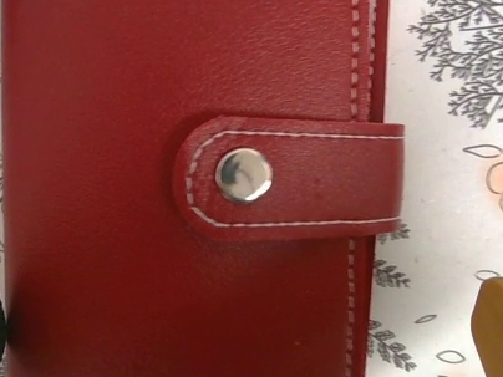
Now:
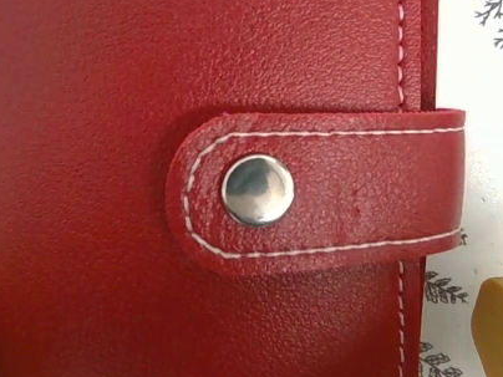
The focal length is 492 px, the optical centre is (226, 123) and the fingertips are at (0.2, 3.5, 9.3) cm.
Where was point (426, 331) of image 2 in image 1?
[376, 310]
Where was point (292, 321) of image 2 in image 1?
[269, 282]
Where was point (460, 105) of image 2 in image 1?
[403, 123]
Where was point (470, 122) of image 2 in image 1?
[409, 135]
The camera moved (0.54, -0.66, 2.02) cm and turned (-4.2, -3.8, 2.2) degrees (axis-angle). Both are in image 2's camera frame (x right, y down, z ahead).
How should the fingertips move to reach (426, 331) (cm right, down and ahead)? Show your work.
Match in image 1: (376, 310)
Lens distortion: small
Without the rotation = (376, 310) rotated by (4.2, 3.8, -2.2) degrees = (415, 267)
Shift in y = 267 - 331 = -64 px
Pixels from centre = 267 - 123 = 144 px
Depth = (focal length × move down - pixels from centre × move ahead) / shift = (492 × (-0.66) - 144 × 2.02) / (-64) = (-324.72 - 290.88) / (-64) = -615.6 / (-64) = 9.6 cm
Right of the camera = (x - centre x) × depth / focal length = (426 - 226) × 9.6 / 492 = 3.9 cm
Down from the camera = (y - centre y) × depth / focal length = (331 - 123) × 9.6 / 492 = 4.1 cm
From the fingertips = (right, down, depth) - fingertips = (3.9, 4.1, 9.6) - (0.2, 3.5, 9.3) = (3.7, 0.6, 0.3) cm
Would the fingertips close on that exact spot? maybe
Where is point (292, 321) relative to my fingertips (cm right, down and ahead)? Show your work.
Match in image 1: (269, 282)
Lens distortion: small
Without the rotation = (269, 282) rotated by (4.2, 3.8, -2.2) degrees = (306, 242)
Shift in y = 242 - 321 = -79 px
Pixels from centre = 242 - 123 = 119 px
Depth = (focal length × move down - pixels from centre × move ahead) / shift = (492 × (-0.66) - 119 × 2.02) / (-79) = (-324.72 - 240.38) / (-79) = -565.1 / (-79) = 7.2 cm
Right of the camera = (x - centre x) × depth / focal length = (292 - 226) × 7.2 / 492 = 1.0 cm
Down from the camera = (y - centre y) × depth / focal length = (321 - 123) × 7.2 / 492 = 2.9 cm
From the fingertips = (right, down, depth) - fingertips = (1.0, 2.9, 7.2) - (0.2, 3.5, 9.3) = (0.8, -0.6, -2.1) cm
Would the fingertips close on that exact spot? maybe
